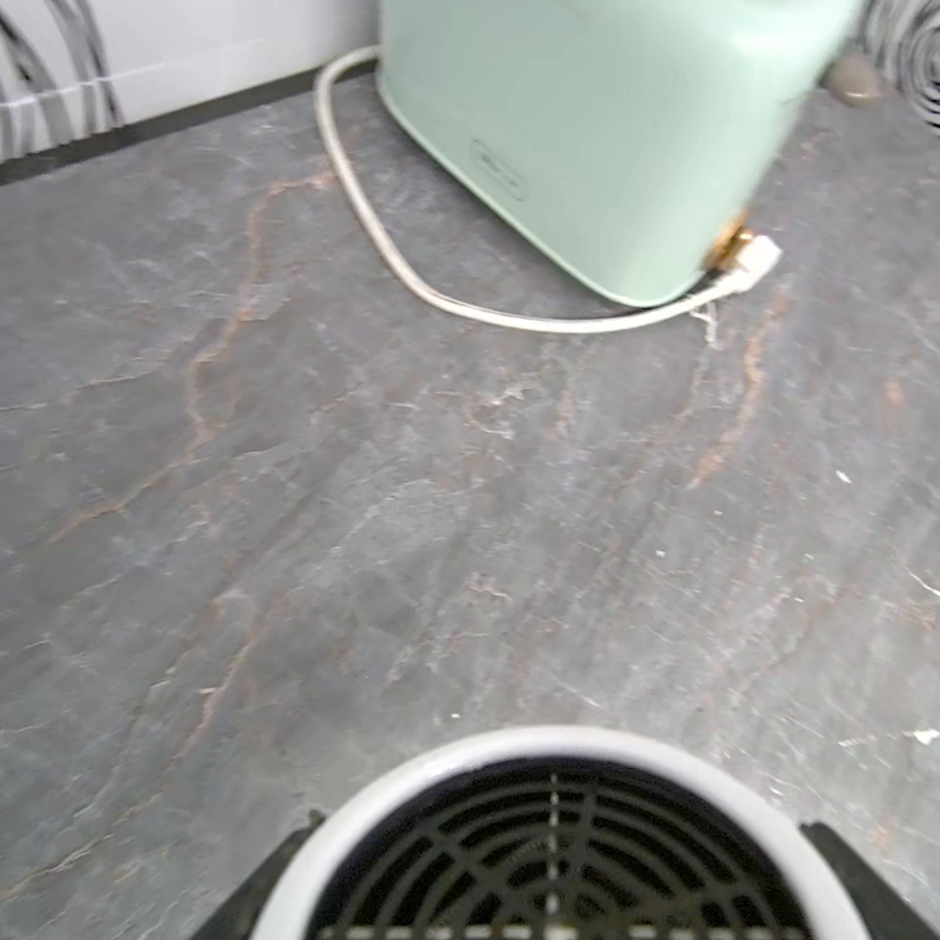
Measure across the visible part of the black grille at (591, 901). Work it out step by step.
True span ≈ 5.5 cm
Edge pixels: (320, 901), (795, 901)
Span in pixels = 795 − 320 = 475 px
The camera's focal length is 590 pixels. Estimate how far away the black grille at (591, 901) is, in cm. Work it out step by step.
Depth = focal length × true span ÷ span in pixels = 590 × 5.5 ÷ 475 = 6.8 cm
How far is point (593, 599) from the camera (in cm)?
31.6
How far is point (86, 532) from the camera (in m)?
0.263
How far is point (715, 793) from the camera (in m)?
0.078
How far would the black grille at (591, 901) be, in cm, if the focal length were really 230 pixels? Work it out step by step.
Depth = focal length × true span ÷ span in pixels = 230 × 5.5 ÷ 475 = 2.7 cm
